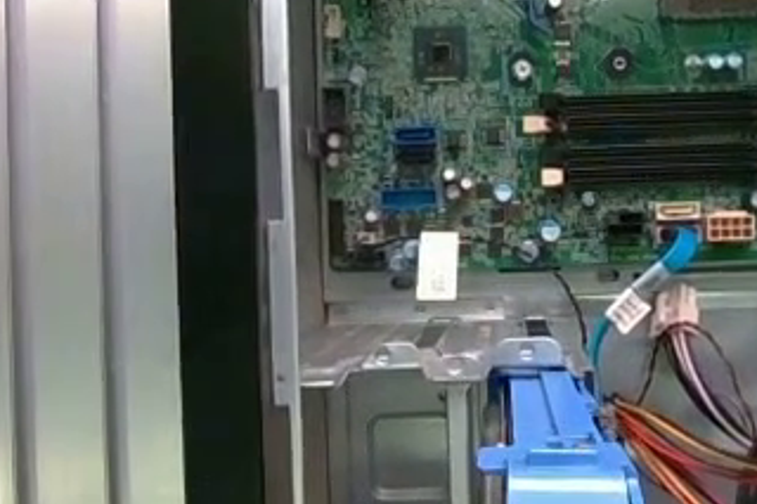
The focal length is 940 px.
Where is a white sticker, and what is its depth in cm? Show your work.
Position in the image: (438, 244)
Endpoints: (437, 233), (437, 299)
Size in the image = 299 − 233 = 66 px
True size ≈ 2.3 cm
Depth = focal length × true size ÷ size in the image = 940 × 2.3 ÷ 66 = 32.8 cm
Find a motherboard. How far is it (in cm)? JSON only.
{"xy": [571, 72], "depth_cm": 37.4}
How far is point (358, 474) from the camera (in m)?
0.388
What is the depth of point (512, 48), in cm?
37.5
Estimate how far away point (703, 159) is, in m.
0.368
